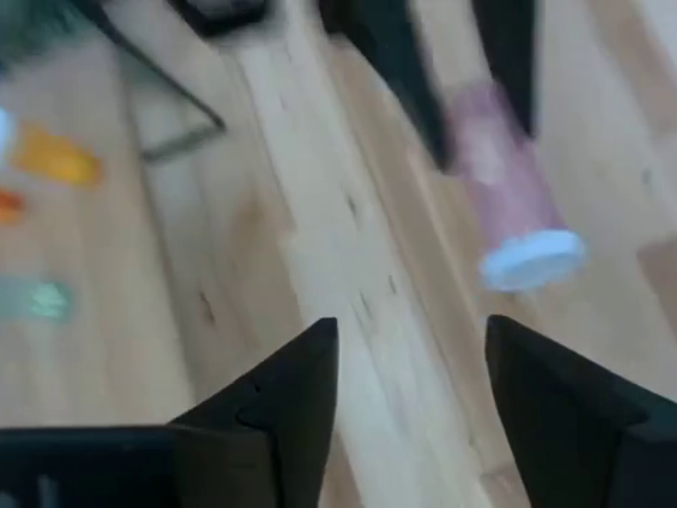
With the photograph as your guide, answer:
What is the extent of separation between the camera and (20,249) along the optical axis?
0.937ft

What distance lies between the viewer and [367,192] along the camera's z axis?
39.0 cm

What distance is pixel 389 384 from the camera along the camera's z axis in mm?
360

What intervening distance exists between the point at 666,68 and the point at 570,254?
34.2 cm

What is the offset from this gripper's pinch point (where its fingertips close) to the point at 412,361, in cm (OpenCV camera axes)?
(4.1, 6.5, 25.0)

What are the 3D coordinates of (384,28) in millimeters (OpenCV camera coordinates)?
(14, -68, 138)

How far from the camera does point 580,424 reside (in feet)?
0.210

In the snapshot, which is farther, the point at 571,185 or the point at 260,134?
the point at 260,134

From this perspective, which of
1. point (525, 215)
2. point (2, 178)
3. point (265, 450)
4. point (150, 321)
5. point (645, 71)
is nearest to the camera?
point (265, 450)

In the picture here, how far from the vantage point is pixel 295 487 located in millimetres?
70

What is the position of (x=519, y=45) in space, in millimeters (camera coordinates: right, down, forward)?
(56, -64, 137)

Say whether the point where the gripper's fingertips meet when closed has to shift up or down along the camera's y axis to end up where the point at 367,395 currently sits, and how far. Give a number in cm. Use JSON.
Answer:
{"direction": "down", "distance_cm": 9.3}

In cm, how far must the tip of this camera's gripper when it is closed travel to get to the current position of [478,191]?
4.9

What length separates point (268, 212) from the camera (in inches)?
16.18

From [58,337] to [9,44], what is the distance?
319 mm

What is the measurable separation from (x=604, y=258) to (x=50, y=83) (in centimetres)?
40.1

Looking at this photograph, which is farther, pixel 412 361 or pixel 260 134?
pixel 260 134

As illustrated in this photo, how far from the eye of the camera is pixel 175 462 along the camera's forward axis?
0.037 m

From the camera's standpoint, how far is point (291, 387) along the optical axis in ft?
0.232

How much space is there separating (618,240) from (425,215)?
14.9 cm

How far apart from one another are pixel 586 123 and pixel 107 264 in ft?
1.171

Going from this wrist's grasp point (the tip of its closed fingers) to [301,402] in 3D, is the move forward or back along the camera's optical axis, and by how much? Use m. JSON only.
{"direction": "back", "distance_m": 0.037}

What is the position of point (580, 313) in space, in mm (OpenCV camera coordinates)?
(183, 45, 332)

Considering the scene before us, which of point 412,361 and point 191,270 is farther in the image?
point 191,270

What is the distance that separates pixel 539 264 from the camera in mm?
111

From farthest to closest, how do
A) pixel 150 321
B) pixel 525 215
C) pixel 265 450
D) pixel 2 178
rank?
1. pixel 2 178
2. pixel 150 321
3. pixel 525 215
4. pixel 265 450

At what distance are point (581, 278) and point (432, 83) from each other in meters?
0.262
